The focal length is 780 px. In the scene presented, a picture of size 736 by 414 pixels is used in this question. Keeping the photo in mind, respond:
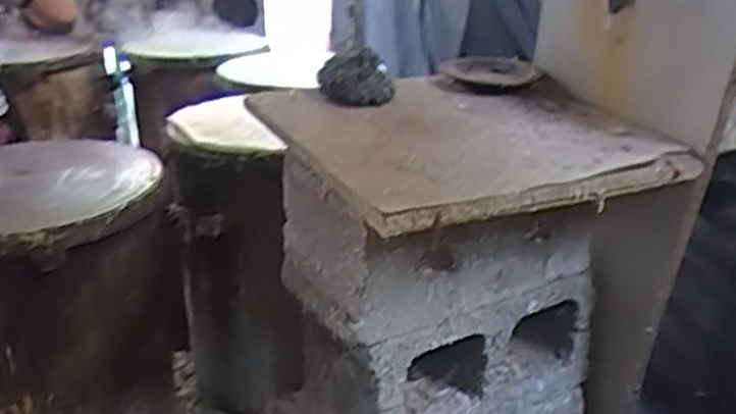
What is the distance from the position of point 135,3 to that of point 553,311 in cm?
170.7

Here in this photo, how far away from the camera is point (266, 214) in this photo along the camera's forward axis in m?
1.314

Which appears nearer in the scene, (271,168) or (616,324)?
(616,324)

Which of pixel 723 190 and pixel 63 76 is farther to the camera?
pixel 63 76

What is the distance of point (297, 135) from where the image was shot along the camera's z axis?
950 millimetres

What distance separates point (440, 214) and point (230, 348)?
36.97 inches

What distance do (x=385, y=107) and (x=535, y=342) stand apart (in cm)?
40.6

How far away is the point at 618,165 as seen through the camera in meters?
0.865

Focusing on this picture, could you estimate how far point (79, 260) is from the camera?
3.255 feet

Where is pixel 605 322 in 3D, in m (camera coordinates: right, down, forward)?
(0.334, 0.163, 1.104)

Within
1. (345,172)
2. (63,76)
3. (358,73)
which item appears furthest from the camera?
(63,76)

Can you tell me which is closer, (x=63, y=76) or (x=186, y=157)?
(x=186, y=157)

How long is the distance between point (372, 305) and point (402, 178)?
154mm

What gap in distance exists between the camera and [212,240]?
1.341m

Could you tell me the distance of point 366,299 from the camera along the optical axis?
0.878 m

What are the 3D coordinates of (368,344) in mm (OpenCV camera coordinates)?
(1, 159, 908)

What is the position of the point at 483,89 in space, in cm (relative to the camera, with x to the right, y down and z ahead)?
(16.8, -17.1, 113.9)

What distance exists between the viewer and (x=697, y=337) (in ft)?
5.683

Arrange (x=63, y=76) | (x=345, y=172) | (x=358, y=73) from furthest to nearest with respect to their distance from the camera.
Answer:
(x=63, y=76) → (x=358, y=73) → (x=345, y=172)

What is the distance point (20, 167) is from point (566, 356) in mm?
823

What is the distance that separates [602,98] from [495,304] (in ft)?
1.079

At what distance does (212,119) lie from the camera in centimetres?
138.4

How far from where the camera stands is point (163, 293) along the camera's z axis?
4.643 feet
